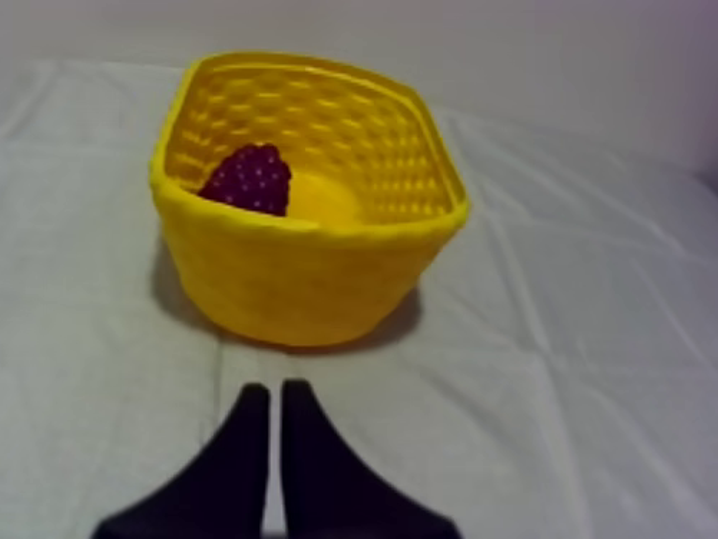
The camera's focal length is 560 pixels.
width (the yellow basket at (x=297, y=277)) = 16.0 cm
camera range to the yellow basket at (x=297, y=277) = 28.9 cm
